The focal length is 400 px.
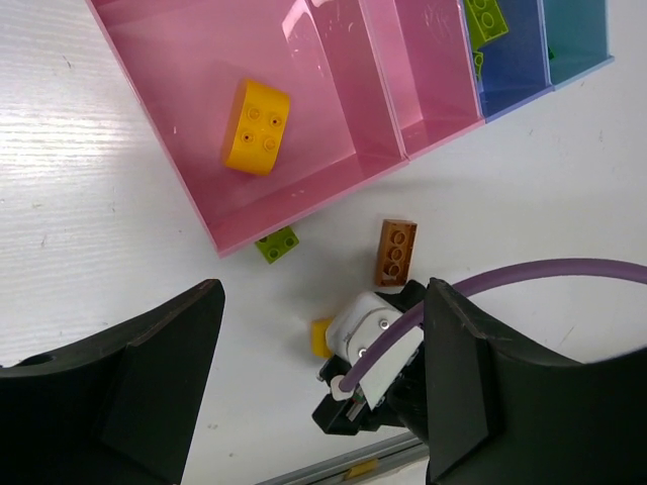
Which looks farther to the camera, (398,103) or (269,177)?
(398,103)

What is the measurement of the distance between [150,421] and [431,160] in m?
0.343

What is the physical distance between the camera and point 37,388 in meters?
0.063

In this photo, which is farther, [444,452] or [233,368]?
[233,368]

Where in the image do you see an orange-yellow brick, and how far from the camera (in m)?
(258, 125), 0.268 m

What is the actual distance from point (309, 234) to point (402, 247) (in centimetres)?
9.7

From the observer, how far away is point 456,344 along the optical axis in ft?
0.306

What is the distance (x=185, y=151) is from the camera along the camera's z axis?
11.43 inches

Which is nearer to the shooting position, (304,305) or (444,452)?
(444,452)

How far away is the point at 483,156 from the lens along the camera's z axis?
0.404 meters

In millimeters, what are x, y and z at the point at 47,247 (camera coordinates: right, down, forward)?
(-192, 1, 273)

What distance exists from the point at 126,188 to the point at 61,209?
1.75 inches

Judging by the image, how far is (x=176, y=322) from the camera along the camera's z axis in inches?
4.34

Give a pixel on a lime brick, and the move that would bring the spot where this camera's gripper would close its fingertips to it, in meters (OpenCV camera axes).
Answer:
(278,244), offset (-0.030, -0.018, 0.171)

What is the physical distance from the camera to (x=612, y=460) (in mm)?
43

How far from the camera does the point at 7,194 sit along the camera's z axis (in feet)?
0.842

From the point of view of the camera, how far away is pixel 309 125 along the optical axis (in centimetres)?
32.2

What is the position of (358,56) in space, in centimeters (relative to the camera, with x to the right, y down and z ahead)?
(2.4, -13.1, 27.3)

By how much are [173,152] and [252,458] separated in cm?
29.7
